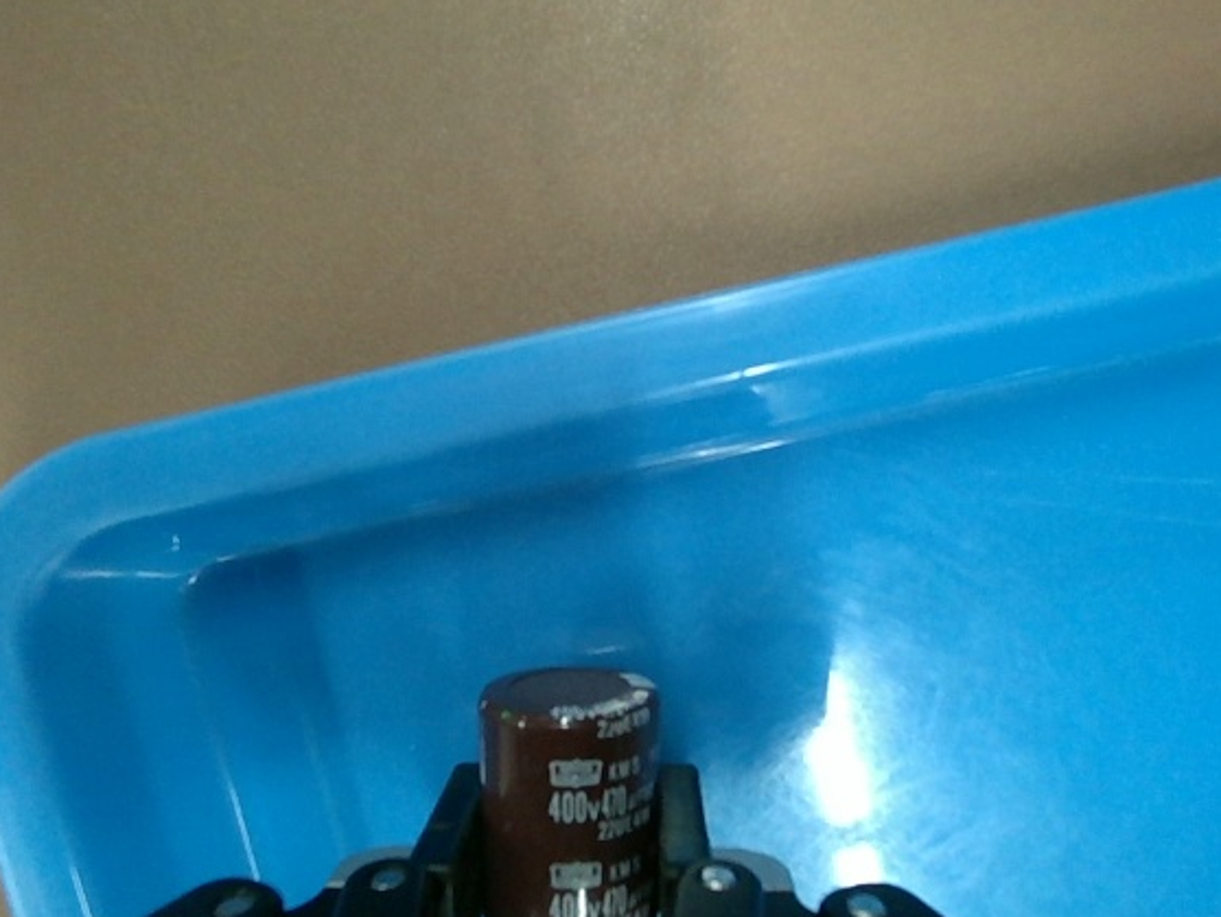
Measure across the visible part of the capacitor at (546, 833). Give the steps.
True size ≈ 2.8 cm
Opposite edges: (484, 833), (657, 833)
Size in pixels = 657 - 484 = 173 px
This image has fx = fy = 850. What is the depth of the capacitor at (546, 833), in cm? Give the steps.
Depth = focal length × true size / size in pixels = 850 × 2.8 / 173 = 13.8 cm
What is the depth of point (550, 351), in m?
0.12
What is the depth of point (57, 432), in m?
0.16
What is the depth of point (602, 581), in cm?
15.7
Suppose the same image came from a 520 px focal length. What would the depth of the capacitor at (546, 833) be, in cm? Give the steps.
Depth = focal length × true size / size in pixels = 520 × 2.8 / 173 = 8.4 cm
